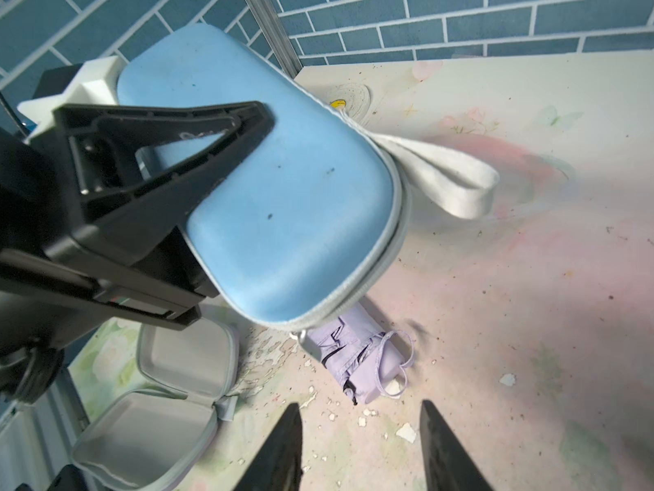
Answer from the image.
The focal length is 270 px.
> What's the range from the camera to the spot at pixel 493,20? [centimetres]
39.8cm
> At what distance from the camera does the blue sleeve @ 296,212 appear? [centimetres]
10.6cm
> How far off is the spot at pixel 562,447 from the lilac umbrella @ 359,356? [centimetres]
16.1cm
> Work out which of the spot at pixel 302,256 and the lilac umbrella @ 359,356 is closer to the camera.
the spot at pixel 302,256
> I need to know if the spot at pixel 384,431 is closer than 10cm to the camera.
no
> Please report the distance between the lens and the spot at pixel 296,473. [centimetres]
8.6cm
